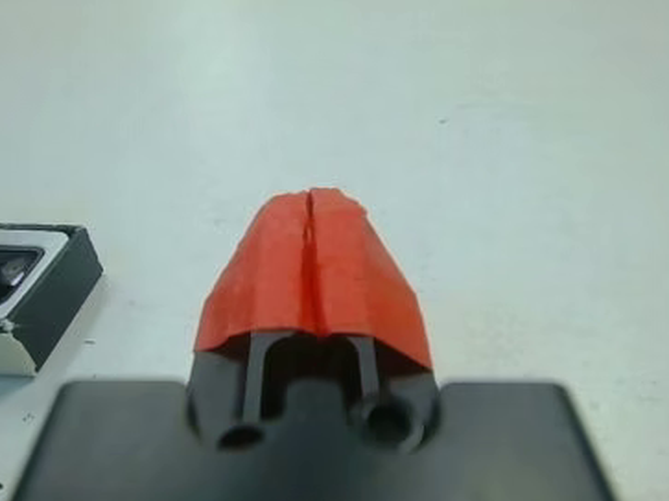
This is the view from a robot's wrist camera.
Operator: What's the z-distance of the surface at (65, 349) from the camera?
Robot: 0.167 m
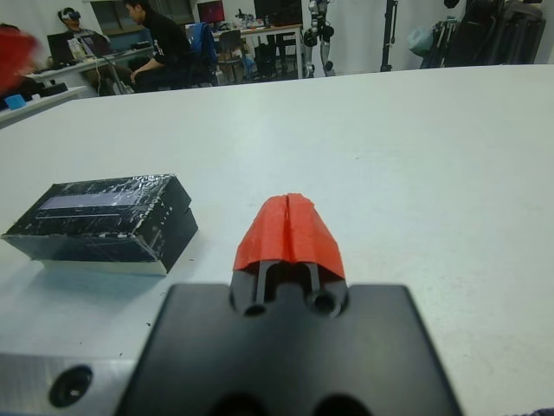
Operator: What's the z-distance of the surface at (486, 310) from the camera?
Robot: 0.125 m
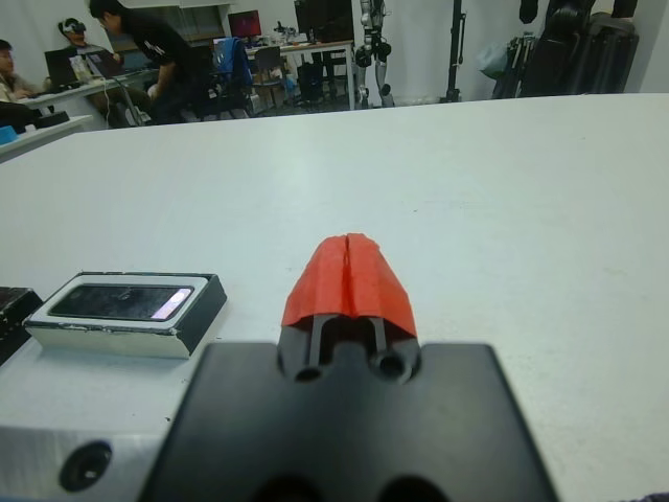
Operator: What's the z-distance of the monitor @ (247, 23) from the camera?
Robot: 3.237 m
